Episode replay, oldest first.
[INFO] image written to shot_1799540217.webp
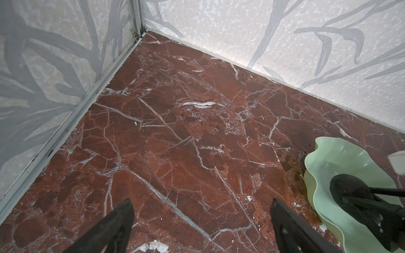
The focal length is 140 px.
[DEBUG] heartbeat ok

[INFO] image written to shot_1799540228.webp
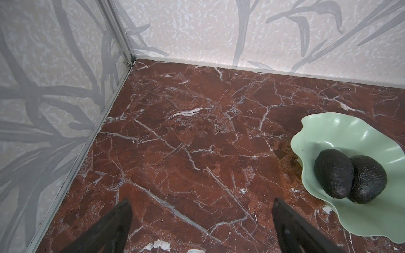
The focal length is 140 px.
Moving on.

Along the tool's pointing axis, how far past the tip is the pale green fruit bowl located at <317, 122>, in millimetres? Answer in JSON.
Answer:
{"value_mm": 233}
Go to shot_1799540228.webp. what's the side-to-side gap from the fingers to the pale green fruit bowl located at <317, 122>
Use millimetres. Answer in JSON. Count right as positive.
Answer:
{"right_mm": 273}
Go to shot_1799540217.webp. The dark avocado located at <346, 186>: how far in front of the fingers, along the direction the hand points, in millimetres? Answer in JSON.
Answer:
{"value_mm": 136}
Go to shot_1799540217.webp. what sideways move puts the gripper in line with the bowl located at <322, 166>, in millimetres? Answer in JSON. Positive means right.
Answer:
{"right_mm": 307}
